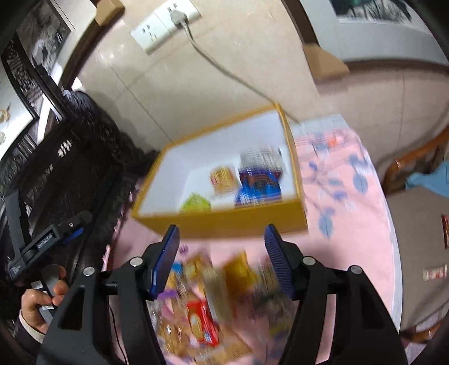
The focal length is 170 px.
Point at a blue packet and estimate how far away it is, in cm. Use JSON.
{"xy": [259, 186], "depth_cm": 32.2}
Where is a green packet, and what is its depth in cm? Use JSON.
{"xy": [195, 202], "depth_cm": 41.8}
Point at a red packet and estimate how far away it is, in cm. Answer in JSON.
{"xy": [202, 322], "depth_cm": 20.5}
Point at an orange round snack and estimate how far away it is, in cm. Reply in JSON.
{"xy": [222, 178], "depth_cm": 39.1}
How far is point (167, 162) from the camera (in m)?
0.454
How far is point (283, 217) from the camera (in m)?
0.214
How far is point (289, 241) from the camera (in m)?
0.264
